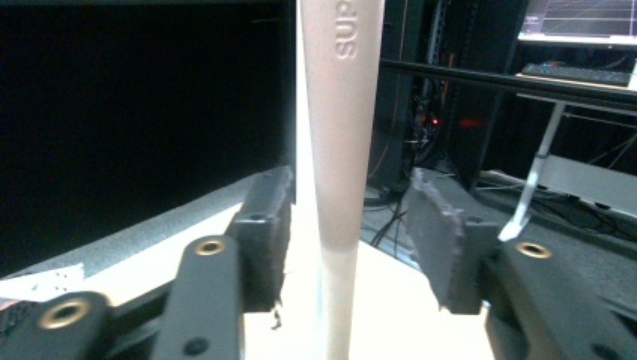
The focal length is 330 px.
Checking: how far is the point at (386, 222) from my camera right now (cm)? 157.5 cm
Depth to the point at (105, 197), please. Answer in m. 1.236 m
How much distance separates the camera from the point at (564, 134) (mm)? 1458 mm
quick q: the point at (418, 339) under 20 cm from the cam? No
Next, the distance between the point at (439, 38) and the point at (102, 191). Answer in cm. 154.1 cm
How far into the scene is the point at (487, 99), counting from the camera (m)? 1.537 m
